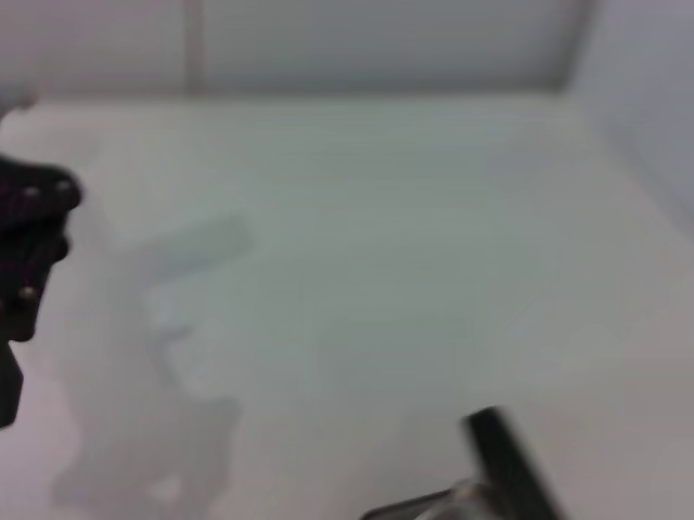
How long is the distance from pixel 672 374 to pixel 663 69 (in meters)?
0.282

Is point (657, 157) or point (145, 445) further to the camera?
point (657, 157)

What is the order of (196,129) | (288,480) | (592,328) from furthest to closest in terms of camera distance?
(196,129)
(592,328)
(288,480)

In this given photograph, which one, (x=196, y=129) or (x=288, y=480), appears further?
(x=196, y=129)

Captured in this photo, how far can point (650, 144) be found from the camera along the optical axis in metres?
0.565

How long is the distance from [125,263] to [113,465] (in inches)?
5.55

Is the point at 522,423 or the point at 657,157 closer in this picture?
the point at 522,423

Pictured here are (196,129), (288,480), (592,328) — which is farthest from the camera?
(196,129)

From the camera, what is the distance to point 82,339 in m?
0.371

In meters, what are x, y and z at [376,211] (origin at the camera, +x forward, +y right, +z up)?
(0.480, 0.017, 0.037)

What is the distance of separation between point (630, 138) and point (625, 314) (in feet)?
0.735

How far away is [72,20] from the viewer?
1.758 feet

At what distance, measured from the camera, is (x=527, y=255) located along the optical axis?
1.515 feet

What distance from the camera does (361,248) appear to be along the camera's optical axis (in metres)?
0.450

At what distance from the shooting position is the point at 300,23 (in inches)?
22.62

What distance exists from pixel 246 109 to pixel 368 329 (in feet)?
0.841

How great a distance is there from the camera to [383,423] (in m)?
0.351

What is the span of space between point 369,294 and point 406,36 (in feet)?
0.962

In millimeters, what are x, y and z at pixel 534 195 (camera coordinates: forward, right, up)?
(514, 140, 52)

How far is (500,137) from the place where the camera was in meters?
0.572

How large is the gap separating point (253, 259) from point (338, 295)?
63mm

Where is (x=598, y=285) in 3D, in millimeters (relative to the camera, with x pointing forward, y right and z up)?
(449, 166, -16)

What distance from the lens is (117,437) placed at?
12.99 inches
